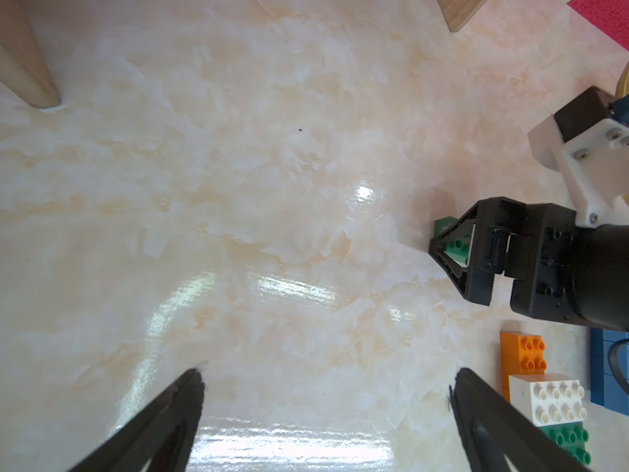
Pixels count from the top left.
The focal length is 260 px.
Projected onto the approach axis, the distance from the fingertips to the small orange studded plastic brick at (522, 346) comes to 11.1 centimeters.
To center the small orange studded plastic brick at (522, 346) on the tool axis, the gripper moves 17.9 centimeters right and 11.3 centimeters down.
